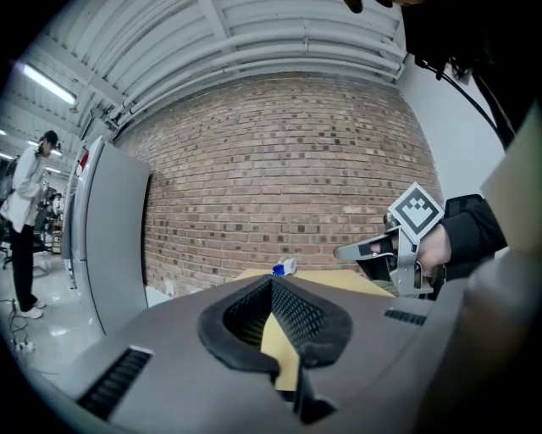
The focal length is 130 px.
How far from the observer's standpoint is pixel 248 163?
0.824 meters

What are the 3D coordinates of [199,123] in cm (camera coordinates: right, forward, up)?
(-65.1, 94.9, 84.4)

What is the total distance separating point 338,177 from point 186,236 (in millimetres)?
1115

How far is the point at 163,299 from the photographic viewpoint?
801 mm

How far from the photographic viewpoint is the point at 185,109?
3.351ft

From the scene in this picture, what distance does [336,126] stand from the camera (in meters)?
0.770

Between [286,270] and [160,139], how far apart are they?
173.1 centimetres

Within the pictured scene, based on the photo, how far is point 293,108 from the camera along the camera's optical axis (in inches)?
32.84

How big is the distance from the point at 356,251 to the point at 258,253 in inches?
24.57

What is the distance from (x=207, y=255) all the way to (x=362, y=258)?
2.836 feet

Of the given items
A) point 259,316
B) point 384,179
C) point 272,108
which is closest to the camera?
point 259,316

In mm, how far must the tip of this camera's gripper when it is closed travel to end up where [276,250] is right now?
648

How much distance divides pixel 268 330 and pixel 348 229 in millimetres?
683

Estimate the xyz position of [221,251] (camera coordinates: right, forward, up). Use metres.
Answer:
(-0.313, 0.783, -0.241)

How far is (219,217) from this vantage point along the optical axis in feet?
2.655

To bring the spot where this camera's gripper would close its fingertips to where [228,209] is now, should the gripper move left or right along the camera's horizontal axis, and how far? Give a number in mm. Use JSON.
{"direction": "left", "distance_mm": 278}

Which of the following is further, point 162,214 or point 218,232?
point 162,214

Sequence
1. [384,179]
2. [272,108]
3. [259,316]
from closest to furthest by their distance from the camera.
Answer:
1. [259,316]
2. [384,179]
3. [272,108]

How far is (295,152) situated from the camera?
2.590 ft

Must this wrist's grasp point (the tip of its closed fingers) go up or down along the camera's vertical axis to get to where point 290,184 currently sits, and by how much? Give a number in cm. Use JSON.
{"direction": "up", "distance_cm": 23.8}

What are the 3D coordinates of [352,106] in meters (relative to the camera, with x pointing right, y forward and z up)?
(0.701, 0.771, 0.913)

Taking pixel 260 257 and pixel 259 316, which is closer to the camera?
pixel 259 316

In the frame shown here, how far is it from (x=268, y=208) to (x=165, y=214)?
2.828 ft

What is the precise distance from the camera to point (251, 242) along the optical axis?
76.3cm

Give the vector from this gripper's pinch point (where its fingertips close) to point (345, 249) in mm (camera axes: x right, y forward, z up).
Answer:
(129, 96, -11)

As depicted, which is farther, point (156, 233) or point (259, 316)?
point (156, 233)

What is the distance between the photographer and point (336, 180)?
733mm
